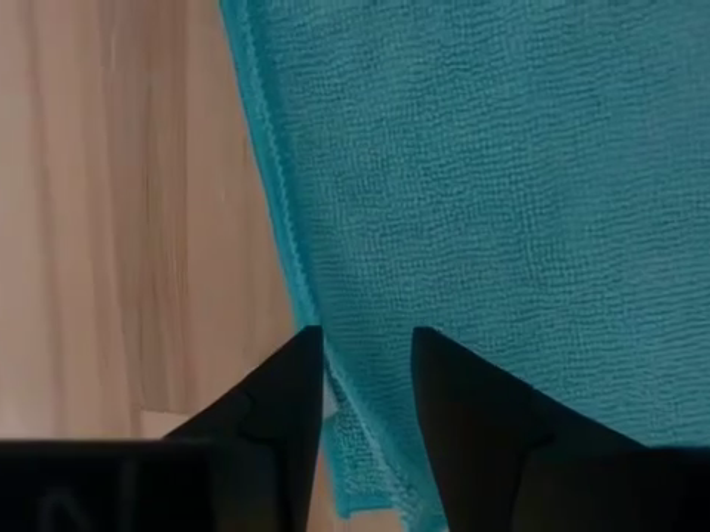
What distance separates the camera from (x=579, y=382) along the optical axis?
0.127m

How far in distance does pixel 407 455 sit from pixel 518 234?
0.068m

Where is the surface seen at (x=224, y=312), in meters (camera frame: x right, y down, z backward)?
(-0.038, 0.014, -0.137)

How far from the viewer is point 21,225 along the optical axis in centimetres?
14.2

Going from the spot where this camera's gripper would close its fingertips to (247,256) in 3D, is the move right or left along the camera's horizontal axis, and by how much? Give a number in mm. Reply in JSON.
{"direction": "left", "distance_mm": 35}

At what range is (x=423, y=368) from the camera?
0.307 ft

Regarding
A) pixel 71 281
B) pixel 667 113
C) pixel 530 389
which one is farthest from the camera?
pixel 71 281

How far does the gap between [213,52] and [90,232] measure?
0.064 metres

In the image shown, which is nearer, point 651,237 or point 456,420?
point 456,420

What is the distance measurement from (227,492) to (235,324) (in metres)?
0.106

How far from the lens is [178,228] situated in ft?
0.442

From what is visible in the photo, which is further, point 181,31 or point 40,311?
point 40,311

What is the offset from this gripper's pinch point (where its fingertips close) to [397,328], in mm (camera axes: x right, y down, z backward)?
(6, -3, -20)

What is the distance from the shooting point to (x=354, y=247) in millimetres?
126

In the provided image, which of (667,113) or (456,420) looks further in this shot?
(667,113)

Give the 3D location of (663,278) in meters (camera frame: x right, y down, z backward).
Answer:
(0.075, 0.003, -0.119)

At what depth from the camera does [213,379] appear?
0.142 metres

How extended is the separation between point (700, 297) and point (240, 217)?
11.8 centimetres

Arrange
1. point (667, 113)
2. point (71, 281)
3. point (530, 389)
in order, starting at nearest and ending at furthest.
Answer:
point (530, 389), point (667, 113), point (71, 281)

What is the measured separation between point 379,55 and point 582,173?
5.6 cm

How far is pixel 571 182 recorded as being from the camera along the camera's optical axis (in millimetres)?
117

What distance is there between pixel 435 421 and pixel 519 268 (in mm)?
52

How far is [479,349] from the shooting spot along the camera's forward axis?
12.8 cm

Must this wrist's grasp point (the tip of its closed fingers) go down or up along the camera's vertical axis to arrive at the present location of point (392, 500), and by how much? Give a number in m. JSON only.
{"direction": "down", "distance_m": 0.048}

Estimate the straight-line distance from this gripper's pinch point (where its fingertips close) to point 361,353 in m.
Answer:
0.023

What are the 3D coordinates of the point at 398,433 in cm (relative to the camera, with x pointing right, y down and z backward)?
(1.2, 4.7, -13.5)

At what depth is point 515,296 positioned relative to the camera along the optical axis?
0.125 metres
